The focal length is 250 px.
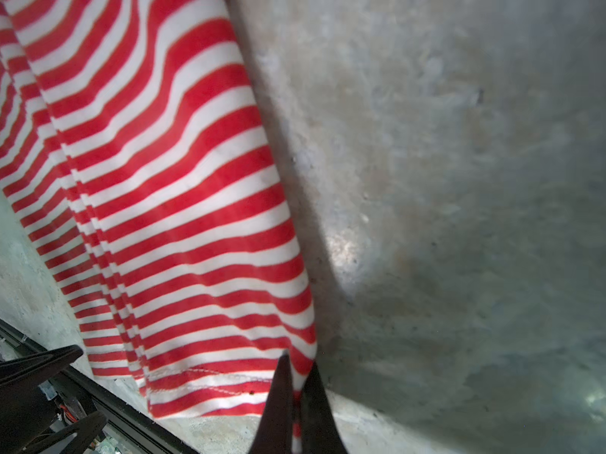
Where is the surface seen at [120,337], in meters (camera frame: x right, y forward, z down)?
(-0.113, 0.152, 0.064)

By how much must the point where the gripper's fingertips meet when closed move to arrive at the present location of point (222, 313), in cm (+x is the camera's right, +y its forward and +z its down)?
(-2.8, 0.7, -1.7)

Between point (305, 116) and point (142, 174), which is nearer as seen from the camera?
point (305, 116)

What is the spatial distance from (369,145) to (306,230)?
1.12 inches

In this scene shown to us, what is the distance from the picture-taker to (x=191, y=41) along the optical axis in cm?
6.2

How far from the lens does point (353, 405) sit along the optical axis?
9.3 cm

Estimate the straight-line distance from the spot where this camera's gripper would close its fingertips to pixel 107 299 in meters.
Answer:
0.10

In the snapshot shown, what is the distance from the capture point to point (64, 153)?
106mm

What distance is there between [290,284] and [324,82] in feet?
0.18

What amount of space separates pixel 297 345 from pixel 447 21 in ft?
0.29

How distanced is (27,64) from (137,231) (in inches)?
3.02

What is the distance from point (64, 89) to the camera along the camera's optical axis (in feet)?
0.30

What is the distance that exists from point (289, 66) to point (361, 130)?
23 mm

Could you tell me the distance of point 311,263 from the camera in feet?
0.26

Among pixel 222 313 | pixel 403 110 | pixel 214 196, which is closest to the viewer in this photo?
pixel 403 110

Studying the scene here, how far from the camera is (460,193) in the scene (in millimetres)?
57

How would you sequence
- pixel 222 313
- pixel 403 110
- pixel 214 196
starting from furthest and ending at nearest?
1. pixel 222 313
2. pixel 214 196
3. pixel 403 110

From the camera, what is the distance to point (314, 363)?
0.09 m

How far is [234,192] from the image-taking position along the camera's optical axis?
0.07 meters

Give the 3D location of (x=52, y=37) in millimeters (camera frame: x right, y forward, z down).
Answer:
(-88, 84, -62)

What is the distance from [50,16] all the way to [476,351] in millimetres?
162

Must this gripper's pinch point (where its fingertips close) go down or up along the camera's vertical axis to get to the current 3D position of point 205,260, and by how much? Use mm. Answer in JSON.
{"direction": "up", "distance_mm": 39}

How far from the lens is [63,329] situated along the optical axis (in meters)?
0.23

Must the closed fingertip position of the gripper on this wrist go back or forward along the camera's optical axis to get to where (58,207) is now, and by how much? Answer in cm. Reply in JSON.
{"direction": "forward", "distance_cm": 3.2}

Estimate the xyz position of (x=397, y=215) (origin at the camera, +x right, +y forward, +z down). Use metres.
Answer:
(0.023, 0.064, -0.003)

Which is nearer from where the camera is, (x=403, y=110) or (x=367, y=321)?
(x=403, y=110)

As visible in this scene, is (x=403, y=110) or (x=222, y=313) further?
(x=222, y=313)
